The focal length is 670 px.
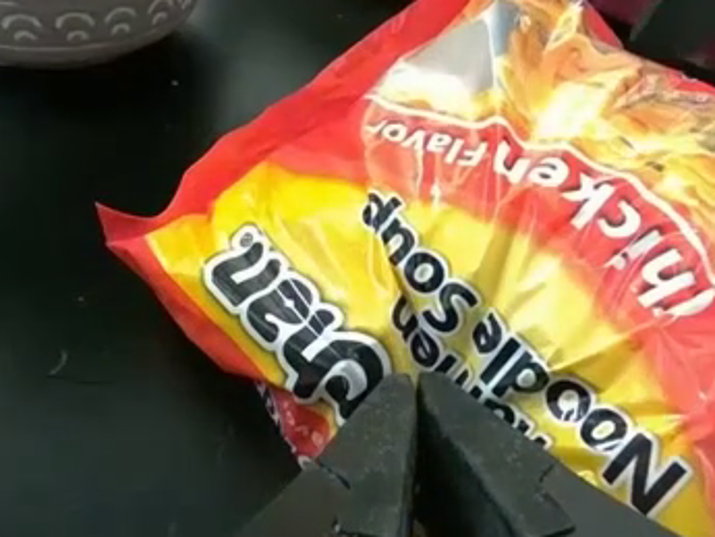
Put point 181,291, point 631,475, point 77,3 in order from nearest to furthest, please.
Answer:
point 631,475 < point 181,291 < point 77,3

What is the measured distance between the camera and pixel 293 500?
0.07 metres

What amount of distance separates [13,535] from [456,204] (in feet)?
0.28

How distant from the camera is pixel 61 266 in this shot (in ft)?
0.45

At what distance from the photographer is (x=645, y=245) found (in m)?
0.10

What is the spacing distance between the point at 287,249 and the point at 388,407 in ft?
0.12

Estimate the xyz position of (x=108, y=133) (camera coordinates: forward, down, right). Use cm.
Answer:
(16.5, -3.3, -6.1)

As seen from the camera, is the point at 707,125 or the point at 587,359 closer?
the point at 587,359

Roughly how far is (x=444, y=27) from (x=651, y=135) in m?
0.05

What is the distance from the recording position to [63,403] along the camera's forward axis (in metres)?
0.12

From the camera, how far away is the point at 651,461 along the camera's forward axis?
9.2 cm

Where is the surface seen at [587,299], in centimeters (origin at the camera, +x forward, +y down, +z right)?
(10.2, 0.5, 3.5)

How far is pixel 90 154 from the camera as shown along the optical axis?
0.16 m

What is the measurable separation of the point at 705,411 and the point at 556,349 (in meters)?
0.02

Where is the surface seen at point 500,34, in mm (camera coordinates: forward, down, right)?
(128, -44, 27)

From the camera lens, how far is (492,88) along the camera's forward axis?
0.398ft

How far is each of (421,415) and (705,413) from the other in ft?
0.13

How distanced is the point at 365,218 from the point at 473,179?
0.02 m

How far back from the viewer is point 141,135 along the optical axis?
16.6 cm

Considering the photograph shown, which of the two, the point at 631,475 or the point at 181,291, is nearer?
the point at 631,475

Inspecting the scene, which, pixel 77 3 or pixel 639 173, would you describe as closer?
pixel 639 173

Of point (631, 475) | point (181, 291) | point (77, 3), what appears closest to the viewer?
point (631, 475)

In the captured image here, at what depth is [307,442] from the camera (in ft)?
0.35
